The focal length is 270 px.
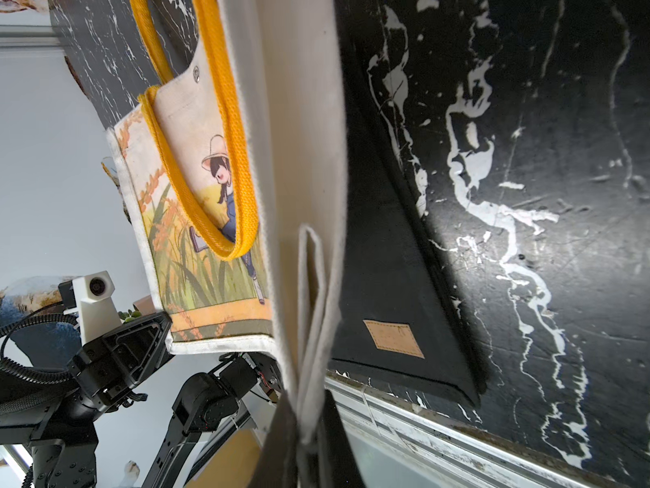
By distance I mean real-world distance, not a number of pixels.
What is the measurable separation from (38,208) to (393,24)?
2.601 feet

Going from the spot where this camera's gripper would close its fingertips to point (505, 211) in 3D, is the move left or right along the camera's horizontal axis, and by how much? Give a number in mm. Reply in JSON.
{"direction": "right", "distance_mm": 103}

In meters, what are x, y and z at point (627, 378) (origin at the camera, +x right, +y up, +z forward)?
(0.157, -0.065, 0.150)

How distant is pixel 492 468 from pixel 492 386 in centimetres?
9.0

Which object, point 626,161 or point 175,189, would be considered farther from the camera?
point 175,189

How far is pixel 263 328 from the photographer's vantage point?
8.97 inches

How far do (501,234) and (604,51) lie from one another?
3.18 inches

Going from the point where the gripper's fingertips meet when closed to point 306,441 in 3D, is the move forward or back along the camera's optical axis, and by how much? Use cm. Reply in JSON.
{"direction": "back", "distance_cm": 2.6}

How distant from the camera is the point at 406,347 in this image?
0.242 meters

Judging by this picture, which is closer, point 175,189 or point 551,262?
point 551,262

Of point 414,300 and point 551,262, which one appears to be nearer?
point 551,262

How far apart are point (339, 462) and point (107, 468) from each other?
0.887 metres

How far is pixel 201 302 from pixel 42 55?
77.0 centimetres

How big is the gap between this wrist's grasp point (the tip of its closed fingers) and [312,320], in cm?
3.2

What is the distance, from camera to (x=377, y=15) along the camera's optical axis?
0.155 metres

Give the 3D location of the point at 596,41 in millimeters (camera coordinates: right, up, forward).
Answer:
(104, 72, 112)

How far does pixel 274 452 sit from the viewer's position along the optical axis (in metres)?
0.059

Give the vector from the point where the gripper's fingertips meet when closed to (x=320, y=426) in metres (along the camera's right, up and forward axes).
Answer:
(0.003, 0.006, -0.021)

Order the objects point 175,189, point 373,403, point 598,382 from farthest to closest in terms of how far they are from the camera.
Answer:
point 373,403 > point 175,189 > point 598,382

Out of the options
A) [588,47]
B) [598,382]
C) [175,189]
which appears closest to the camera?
[588,47]

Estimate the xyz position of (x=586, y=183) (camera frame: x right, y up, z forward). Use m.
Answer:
(0.117, 0.025, 0.130)

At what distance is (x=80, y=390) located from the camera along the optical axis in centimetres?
30.0

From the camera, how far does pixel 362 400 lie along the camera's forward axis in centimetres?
33.8

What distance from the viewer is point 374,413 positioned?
332 millimetres

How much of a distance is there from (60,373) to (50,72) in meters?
0.681

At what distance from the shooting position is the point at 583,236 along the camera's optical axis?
138mm

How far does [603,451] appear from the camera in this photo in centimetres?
17.4
